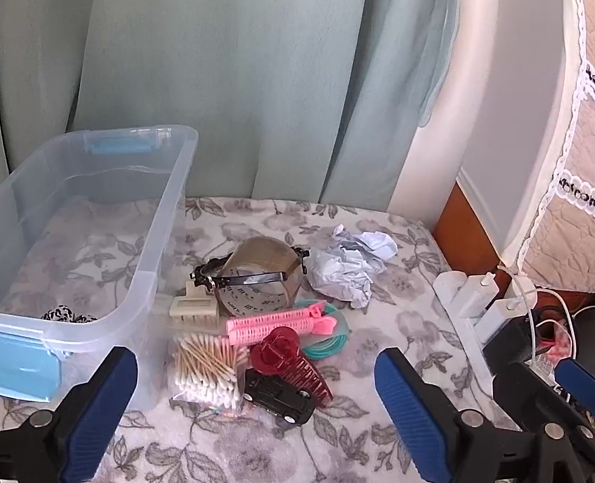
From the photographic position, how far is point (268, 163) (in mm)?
460

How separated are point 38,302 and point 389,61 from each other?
0.537 metres

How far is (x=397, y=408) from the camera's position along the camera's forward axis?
0.091m

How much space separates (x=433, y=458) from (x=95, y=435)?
0.292 ft

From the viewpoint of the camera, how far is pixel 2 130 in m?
0.279

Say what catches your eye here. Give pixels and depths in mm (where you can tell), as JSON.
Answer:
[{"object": "black toy car", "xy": [281, 400], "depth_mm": 262}, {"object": "clear container", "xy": [62, 246]}]

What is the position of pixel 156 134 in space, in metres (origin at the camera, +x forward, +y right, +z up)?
(0.355, -0.166, 0.132)

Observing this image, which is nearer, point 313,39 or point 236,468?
point 236,468

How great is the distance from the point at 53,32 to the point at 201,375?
0.435m

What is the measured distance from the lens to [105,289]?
35.0 centimetres

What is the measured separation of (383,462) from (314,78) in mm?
423

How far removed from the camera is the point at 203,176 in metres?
0.478

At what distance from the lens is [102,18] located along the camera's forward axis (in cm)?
26.1

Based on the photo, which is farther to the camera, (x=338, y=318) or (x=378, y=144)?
(x=378, y=144)

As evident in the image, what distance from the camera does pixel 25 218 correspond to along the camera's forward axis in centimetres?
27.7

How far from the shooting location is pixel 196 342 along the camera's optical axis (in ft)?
0.931

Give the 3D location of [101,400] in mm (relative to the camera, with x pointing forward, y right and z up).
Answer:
(71, -54, -44)

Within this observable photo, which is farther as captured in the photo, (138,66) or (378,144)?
(378,144)
